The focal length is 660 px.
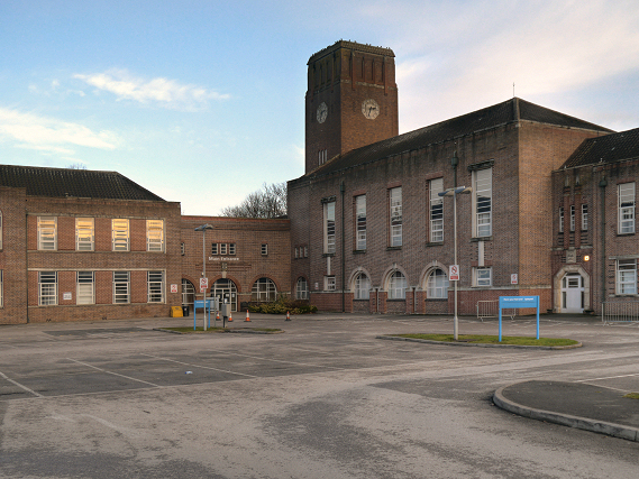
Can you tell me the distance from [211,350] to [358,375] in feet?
25.7

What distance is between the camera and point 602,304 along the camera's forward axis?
35122mm

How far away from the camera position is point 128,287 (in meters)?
46.2

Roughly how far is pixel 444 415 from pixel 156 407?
4535mm

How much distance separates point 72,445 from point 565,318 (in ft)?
102

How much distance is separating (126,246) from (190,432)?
39549 millimetres

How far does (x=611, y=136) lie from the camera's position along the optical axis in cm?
3846

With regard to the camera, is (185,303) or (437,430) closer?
(437,430)

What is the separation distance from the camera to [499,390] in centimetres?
1106

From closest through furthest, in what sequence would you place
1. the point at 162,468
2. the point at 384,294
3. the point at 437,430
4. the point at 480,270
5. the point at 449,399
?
the point at 162,468 < the point at 437,430 < the point at 449,399 < the point at 480,270 < the point at 384,294

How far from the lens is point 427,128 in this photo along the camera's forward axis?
1965 inches

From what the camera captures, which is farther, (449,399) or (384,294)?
(384,294)

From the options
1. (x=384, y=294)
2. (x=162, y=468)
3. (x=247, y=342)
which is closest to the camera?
(x=162, y=468)

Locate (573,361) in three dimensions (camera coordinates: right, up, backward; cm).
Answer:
(629, -303, -1622)

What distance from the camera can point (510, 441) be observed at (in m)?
7.97

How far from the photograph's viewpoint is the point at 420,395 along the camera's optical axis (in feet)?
37.7

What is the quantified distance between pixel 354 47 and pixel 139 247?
29230mm

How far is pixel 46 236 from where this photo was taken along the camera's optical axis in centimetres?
4380

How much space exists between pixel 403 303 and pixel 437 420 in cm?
3708

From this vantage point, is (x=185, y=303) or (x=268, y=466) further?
(x=185, y=303)

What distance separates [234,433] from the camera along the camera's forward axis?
28.1ft

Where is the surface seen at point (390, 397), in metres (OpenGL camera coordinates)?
(1.22, -2.73, -11.28)

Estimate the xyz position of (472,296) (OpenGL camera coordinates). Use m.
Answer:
(9.28, -3.48, -39.80)
